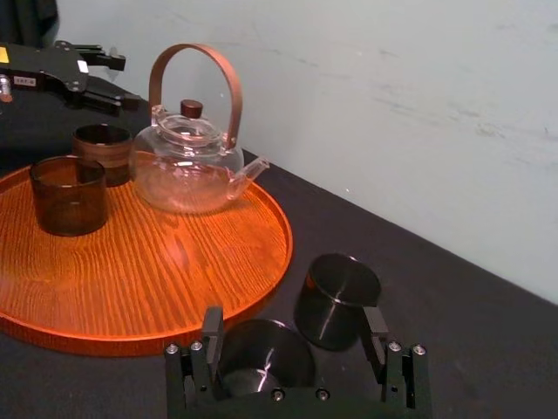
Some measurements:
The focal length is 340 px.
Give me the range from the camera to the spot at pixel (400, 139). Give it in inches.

Close to 19.7in.

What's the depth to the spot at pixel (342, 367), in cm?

Roughly 29.3cm.

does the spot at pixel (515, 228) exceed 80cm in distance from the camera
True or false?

false

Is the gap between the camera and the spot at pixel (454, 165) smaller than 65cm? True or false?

true

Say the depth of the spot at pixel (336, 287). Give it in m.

Somewhere near 0.345m.

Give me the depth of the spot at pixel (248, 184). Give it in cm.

I'd say 42.1cm.

